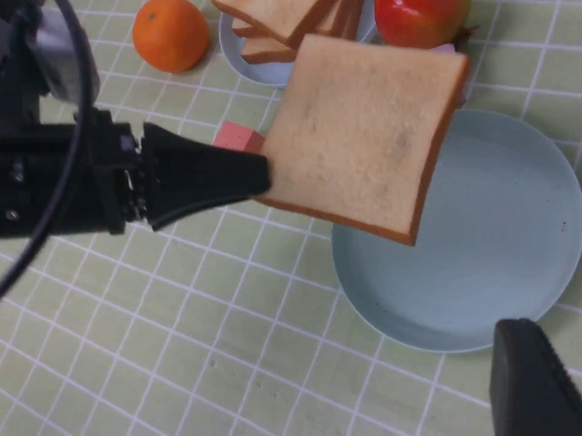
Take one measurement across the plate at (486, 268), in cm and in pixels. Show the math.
Real size: about 18.3 cm
Edges: (376, 328), (562, 155)
Size in the image = sqrt((562 - 376)^2 + (328 - 155)^2) = 254 px
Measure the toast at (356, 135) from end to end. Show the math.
Real size: about 11.6 cm
Edges: (333, 221), (382, 46)
Size in the image = sqrt((382 - 333)^2 + (221 - 46)^2) = 182 px
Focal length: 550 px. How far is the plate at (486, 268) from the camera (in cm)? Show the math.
Depth = focal length * real size / size in the image = 550 * 18.3 / 254 = 39.6 cm
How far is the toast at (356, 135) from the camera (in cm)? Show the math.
Depth = focal length * real size / size in the image = 550 * 11.6 / 182 = 35.1 cm
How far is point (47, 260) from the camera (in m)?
0.60
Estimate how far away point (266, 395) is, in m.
0.44
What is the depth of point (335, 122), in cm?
34.6
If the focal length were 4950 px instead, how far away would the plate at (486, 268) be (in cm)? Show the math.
Depth = focal length * real size / size in the image = 4950 * 18.3 / 254 = 356.6 cm
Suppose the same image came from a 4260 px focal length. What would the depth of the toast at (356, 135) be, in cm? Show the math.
Depth = focal length * real size / size in the image = 4260 * 11.6 / 182 = 271.5 cm
